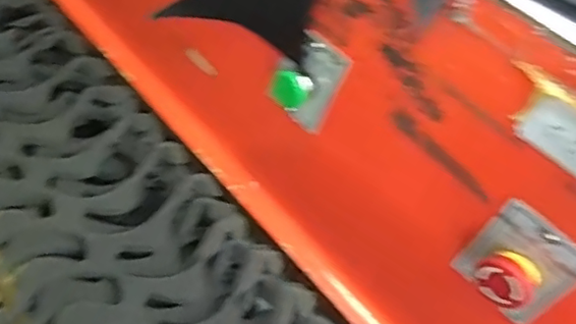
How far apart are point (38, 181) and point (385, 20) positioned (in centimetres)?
36.7

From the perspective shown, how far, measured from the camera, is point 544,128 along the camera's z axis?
420 mm

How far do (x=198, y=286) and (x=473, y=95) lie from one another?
295 millimetres

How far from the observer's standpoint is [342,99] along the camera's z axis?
2.240ft

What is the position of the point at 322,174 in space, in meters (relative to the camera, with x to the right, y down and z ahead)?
(0.033, 0.012, 0.691)

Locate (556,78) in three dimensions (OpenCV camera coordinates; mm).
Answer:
(159, -53, 404)

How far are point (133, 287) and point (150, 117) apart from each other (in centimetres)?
23.0

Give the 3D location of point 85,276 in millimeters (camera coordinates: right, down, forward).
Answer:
(-184, 104, 536)

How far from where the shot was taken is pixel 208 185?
2.137 feet

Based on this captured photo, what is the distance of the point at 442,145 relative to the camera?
1.543 feet

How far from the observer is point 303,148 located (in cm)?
69.7

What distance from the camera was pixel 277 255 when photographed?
0.638m

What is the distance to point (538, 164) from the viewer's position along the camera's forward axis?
0.435 m

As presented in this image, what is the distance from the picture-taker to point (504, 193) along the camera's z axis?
0.464 meters

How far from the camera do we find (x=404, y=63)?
471 millimetres
